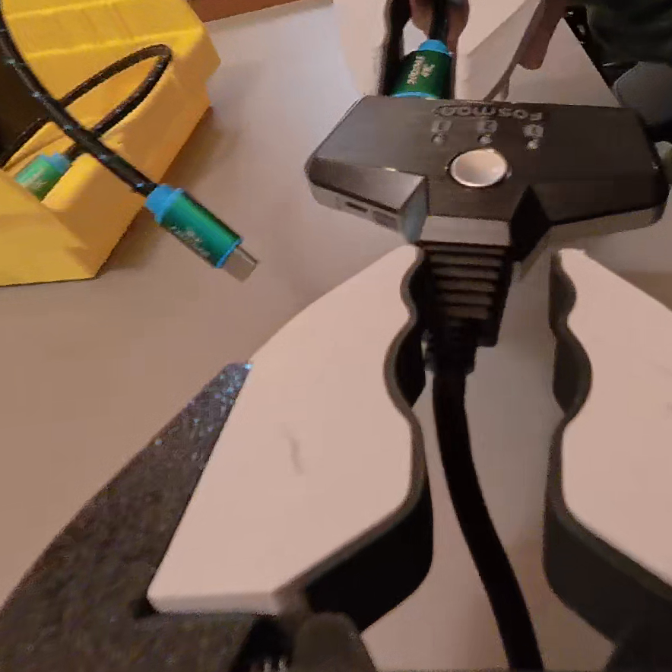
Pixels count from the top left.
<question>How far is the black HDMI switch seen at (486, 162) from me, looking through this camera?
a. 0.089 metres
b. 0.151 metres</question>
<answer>b</answer>
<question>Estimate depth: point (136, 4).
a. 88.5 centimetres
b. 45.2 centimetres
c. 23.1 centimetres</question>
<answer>b</answer>
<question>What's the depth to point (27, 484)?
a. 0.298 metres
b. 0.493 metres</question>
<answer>a</answer>
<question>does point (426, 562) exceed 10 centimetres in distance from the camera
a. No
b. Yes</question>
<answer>a</answer>
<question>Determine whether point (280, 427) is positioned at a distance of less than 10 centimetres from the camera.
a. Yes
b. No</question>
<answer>a</answer>
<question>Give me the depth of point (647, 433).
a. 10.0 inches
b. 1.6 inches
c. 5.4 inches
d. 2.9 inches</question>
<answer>d</answer>
